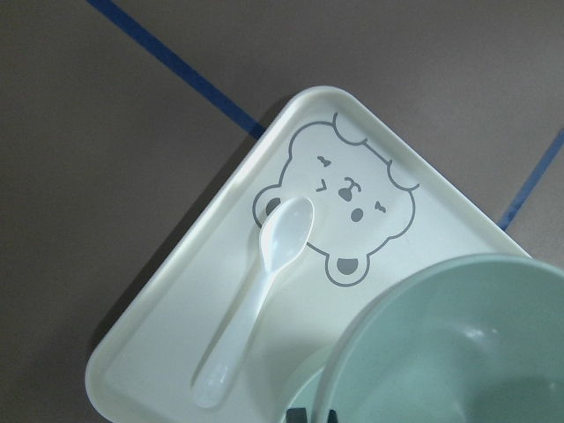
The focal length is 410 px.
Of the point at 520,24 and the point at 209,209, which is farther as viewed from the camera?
the point at 520,24

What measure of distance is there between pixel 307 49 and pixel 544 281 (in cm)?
20.3

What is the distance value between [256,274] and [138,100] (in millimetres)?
138

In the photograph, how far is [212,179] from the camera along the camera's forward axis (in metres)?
0.277

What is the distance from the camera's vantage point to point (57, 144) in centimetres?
25.4

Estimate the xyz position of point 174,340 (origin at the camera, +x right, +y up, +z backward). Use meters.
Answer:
(-0.072, -0.085, -0.276)

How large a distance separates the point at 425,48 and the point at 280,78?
11.4 centimetres

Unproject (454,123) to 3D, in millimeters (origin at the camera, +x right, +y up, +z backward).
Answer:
(132, 69, -316)

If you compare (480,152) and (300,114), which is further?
(480,152)

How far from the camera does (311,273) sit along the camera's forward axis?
0.970 ft

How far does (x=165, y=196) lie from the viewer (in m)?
0.270

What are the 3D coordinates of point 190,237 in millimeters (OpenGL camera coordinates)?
(-60, -15, -267)

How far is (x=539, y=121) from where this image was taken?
33.4 cm

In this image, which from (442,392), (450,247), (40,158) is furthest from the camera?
(450,247)

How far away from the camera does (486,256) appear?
0.185 m

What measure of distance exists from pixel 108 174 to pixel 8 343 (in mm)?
123

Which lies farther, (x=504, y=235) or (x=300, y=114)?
(x=504, y=235)

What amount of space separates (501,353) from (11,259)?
28.2 cm

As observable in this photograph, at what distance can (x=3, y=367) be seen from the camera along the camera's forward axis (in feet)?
0.840

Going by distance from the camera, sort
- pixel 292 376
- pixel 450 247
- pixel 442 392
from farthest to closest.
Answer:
pixel 450 247
pixel 292 376
pixel 442 392

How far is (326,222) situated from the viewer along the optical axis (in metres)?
0.295

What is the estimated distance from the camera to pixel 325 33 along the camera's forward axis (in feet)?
0.942

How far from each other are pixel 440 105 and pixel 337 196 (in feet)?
0.352
